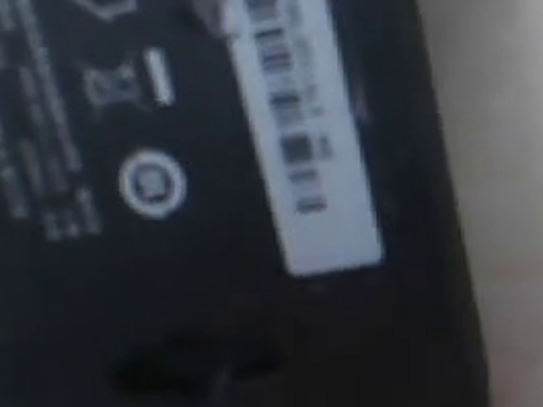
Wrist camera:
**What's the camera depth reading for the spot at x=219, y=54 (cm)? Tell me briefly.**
The spot at x=219, y=54 appears at a camera distance of 8.9 cm.

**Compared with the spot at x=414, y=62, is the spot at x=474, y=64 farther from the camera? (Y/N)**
Y

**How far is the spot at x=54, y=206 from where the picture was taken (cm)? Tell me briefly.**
Along the camera's viewing axis, the spot at x=54, y=206 is 9.5 cm out.

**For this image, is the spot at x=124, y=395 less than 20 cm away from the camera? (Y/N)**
Y

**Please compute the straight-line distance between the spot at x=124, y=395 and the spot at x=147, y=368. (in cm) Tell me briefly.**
The distance of the spot at x=124, y=395 from the spot at x=147, y=368 is about 0.4 cm.

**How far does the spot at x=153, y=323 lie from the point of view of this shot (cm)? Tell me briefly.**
In camera coordinates, the spot at x=153, y=323 has a depth of 9.7 cm.

